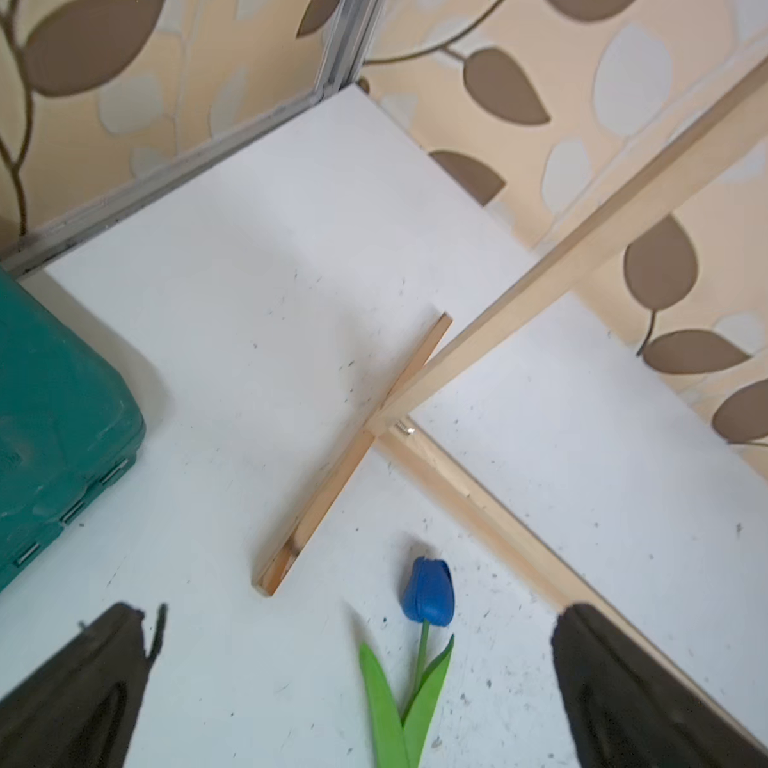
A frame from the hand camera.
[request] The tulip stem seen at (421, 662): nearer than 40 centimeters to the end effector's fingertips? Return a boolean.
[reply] true
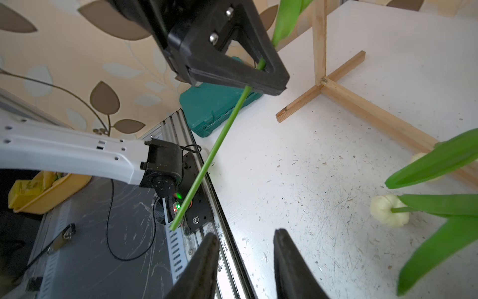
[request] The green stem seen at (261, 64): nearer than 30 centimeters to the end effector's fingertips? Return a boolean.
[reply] true
